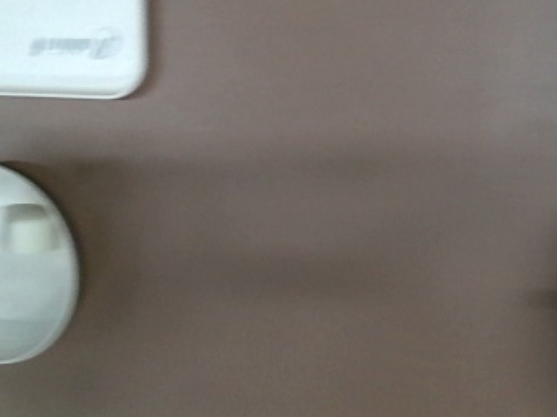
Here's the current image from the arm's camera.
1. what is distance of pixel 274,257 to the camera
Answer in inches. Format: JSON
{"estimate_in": 22.1}
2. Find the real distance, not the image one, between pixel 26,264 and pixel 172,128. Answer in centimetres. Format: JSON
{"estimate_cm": 20.4}
